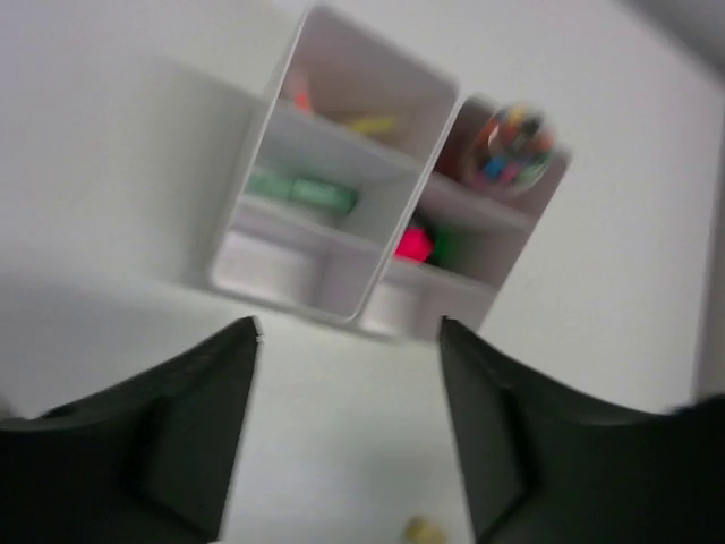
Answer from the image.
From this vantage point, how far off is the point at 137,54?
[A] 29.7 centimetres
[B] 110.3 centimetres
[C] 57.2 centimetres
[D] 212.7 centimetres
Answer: [A]
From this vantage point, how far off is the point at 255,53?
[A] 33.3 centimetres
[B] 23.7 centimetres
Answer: [A]
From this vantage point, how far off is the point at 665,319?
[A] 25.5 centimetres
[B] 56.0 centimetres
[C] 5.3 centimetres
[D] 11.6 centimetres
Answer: [B]
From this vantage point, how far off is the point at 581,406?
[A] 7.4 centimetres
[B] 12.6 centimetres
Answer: [A]
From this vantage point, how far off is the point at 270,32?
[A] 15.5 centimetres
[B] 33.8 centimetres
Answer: [B]
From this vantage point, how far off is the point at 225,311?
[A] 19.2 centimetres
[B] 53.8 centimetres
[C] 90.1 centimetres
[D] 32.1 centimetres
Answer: [D]
